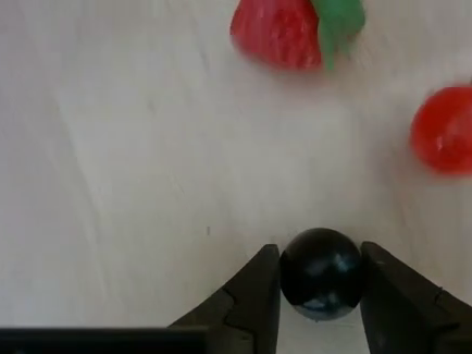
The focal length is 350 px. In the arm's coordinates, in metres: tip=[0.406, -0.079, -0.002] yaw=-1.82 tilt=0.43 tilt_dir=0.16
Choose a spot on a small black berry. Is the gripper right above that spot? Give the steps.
Small black berry: at (321, 271)
Where the gripper would land: (322, 261)
Gap right in the picture ≈ 0.002 m
Gap up in the picture ≈ 0.000 m
Picture right, in the arm's axes = (cos(yaw), sin(yaw)) = (cos(-1.82), sin(-1.82)) = (-0.247, -0.969)
Picture up, in the arm's axes = (-sin(yaw), cos(yaw)) = (0.969, -0.247)
Move = gap right * picture right + gap up * picture up = 0.002 * (-0.247, -0.969) + 0.000 * (0.969, -0.247) = (0.000, -0.002) m
New position = tip + move = (0.406, -0.079) + (0.000, -0.002) = (0.406, -0.081) m
Length of the move = sqrt(0.000^2 + (-0.002)^2) = 0.002 m
Lined up (within 0.02 m)? 0.002 < 0.02, so yes
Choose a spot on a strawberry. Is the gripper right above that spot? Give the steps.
Strawberry: at (285, 31)
Where the gripper would land: (322, 261)
Gap right in the picture ≈ -0.006 m
Gap up in the picture ≈ 0.060 m
Picture right, in the arm's axes = (cos(yaw), sin(yaw)) = (cos(-1.82), sin(-1.82)) = (-0.247, -0.969)
Picture up, in the arm's axes = (-sin(yaw), cos(yaw)) = (0.969, -0.247)
Move = gap right * picture right + gap up * picture up = -0.006 * (-0.247, -0.969) + 0.060 * (0.969, -0.247) = (0.060, -0.009) m
New position = tip + move = (0.406, -0.079) + (0.060, -0.009) = (0.466, -0.088) m
Length of the move = sqrt(0.060^2 + (-0.009)^2) = 0.061 m
Lined up (within 0.02 m)? 0.061 >= 0.02, so no
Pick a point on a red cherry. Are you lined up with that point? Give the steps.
Red cherry: at (461, 129)
Where the gripper would land: (322, 261)
Gap right in the picture ≈ 0.036 m
Gap up in the picture ≈ 0.035 m
Picture right, in the arm's axes = (cos(yaw), sin(yaw)) = (cos(-1.82), sin(-1.82)) = (-0.247, -0.969)
Picture up, in the arm's axes = (-sin(yaw), cos(yaw)) = (0.969, -0.247)
Move = gap right * picture right + gap up * picture up = 0.036 * (-0.247, -0.969) + 0.035 * (0.969, -0.247) = (0.025, -0.044) m
New position = tip + move = (0.406, -0.079) + (0.025, -0.044) = (0.431, -0.123) m
Length of the move = sqrt(0.025^2 + (-0.044)^2) = 0.051 m
Lined up (within 0.02 m)? 0.051 >= 0.02, so no
